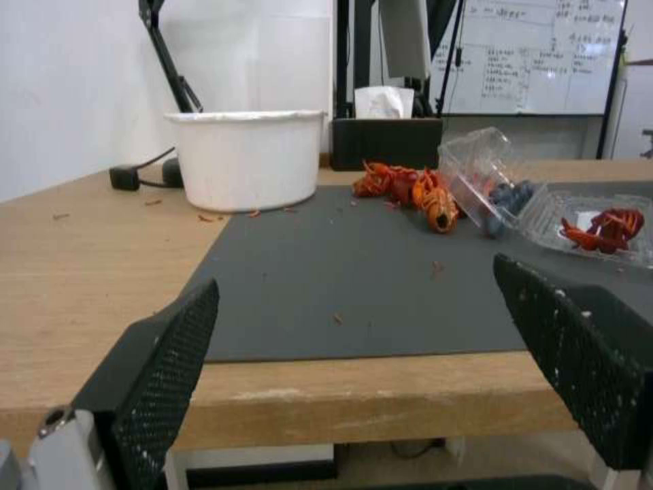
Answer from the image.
| sensor-to-bowl at <245, 158> distance | 39.1 cm |
| distance pixel <486, 410> to the mat at <326, 272> | 14.2 cm |
| the mat at <326, 272> distance from lens | 27.3 cm |
| pixel <60, 24> depth from viewpoint | 68.7 cm |
| pixel <486, 410> depth (from camera) | 16.5 cm |
| depth of pixel <405, 286> | 25.0 cm |
| pixel <536, 129> camera distance | 272.0 cm |
